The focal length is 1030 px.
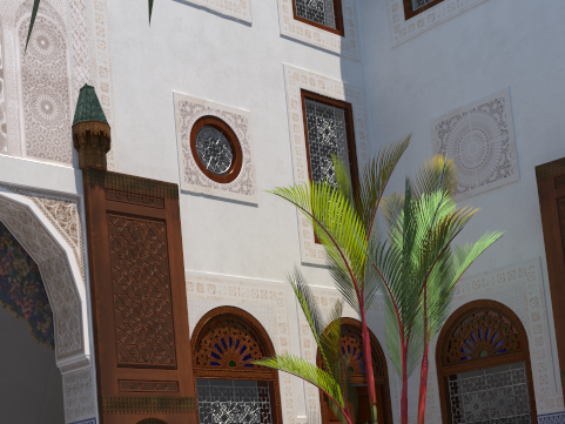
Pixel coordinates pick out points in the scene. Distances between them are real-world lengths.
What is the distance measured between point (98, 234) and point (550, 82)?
2681mm

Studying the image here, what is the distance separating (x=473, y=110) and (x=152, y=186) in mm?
2085

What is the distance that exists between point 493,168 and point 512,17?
858 millimetres

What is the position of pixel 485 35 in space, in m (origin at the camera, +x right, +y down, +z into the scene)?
(1.18, -1.00, 6.37)

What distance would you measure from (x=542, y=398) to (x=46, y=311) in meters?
2.74

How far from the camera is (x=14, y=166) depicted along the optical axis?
192 inches

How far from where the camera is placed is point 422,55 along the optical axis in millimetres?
6689

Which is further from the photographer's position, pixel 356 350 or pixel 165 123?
pixel 356 350

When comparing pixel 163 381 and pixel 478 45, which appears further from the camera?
pixel 478 45

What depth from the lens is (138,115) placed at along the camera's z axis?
5524 mm

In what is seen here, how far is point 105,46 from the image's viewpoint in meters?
5.49

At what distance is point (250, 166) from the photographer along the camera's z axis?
19.7 ft

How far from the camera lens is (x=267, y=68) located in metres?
6.35

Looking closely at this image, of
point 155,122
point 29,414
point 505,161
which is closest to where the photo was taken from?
point 155,122

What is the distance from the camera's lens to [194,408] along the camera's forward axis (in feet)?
16.9

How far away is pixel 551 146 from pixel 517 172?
0.78ft

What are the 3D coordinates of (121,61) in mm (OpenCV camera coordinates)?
(-845, -774, 5547)

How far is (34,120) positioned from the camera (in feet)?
16.5

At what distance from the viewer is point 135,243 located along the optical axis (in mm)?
5187

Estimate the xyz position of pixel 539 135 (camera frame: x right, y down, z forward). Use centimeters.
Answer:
(143, -41, 599)

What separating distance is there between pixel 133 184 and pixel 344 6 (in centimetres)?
240

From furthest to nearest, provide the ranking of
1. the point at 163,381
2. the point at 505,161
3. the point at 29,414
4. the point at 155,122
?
the point at 29,414
the point at 505,161
the point at 155,122
the point at 163,381
